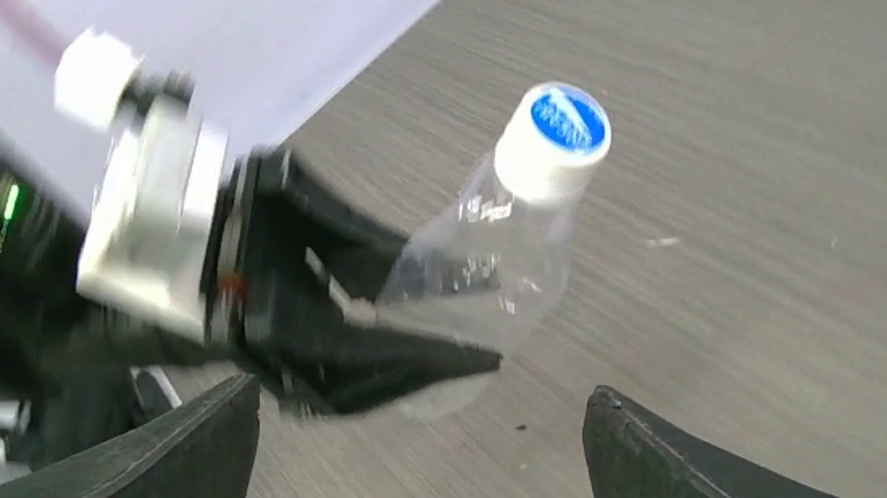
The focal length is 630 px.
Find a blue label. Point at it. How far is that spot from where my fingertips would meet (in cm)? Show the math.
Where the fingertips would meet: at (418, 394), depth ≈ 14.9 cm
Blue label: at (568, 116), depth ≈ 18.4 cm
Ahead = object depth - fingertip depth = 18.4 - 14.9 = 3.5 cm
Right of the fingertips ≈ 4.3 cm
Down from the fingertips ≈ -7.7 cm
Straight-line distance = sqrt(ahead^2 + right^2 + down^2) = sqrt(3.5^2 + 4.3^2 + (-7.7)^2) = 9.5 cm
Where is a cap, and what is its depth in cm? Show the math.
Pixel: (550, 149)
Edges: (520, 197), (585, 93)
Size in pixels = sqrt((585 - 520)^2 + (197 - 93)^2) = 123 px
True size ≈ 3.6 cm
Depth = focal length * true size / size in pixels = 630 * 3.6 / 123 = 18.4 cm
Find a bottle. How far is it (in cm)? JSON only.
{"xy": [479, 274], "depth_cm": 22.0}
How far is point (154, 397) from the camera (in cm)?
57.8
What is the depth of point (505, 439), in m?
0.451
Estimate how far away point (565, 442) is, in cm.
43.4
